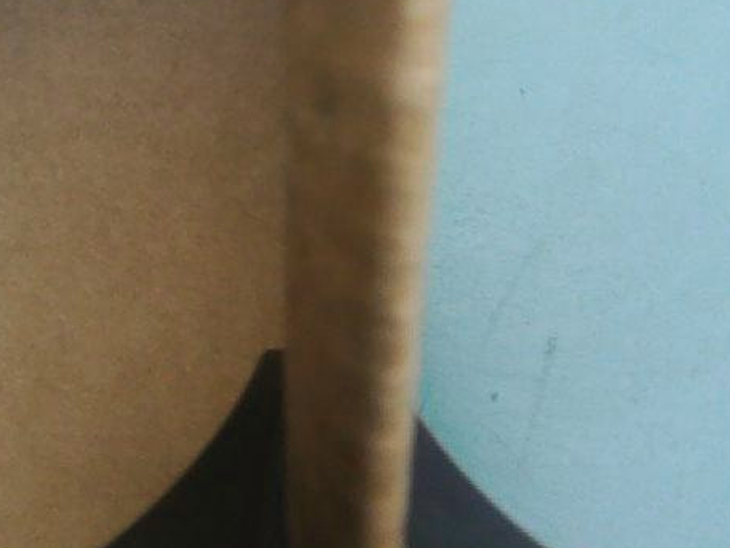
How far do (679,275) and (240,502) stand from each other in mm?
385

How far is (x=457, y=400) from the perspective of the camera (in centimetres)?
41.4

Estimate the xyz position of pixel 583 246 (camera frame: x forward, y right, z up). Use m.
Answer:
(0.428, 0.115, 0.015)

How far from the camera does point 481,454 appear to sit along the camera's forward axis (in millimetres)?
407

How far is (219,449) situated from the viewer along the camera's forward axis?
89mm

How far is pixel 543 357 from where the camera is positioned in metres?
0.42

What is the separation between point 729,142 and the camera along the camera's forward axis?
0.44 m

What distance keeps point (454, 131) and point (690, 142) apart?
0.13 metres

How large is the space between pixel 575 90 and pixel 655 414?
7.03 inches

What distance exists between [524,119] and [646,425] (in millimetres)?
172

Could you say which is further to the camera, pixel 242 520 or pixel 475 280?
pixel 475 280

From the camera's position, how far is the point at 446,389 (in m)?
0.41

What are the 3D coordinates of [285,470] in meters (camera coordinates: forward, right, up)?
(0.090, -0.009, -0.022)

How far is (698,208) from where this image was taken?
0.43 m

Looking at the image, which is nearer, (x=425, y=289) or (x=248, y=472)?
(x=248, y=472)

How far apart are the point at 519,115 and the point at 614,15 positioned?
8.5 centimetres

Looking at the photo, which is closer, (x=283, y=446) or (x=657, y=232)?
(x=283, y=446)

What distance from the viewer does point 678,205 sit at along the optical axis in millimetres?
431

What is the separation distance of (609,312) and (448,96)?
0.15 m

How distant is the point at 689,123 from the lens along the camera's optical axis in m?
0.44

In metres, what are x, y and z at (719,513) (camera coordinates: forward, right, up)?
(0.395, 0.164, -0.110)
